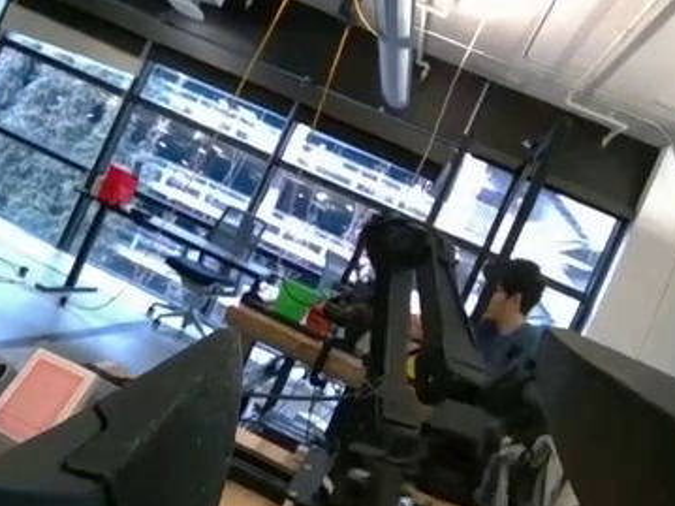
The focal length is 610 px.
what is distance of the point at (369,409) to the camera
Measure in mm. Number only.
705
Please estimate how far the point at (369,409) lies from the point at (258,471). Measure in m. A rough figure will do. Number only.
0.16
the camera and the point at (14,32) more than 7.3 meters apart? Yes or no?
no
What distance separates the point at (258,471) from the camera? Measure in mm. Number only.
745
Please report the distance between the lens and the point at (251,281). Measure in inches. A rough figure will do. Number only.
184
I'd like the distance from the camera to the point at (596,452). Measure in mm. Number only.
87
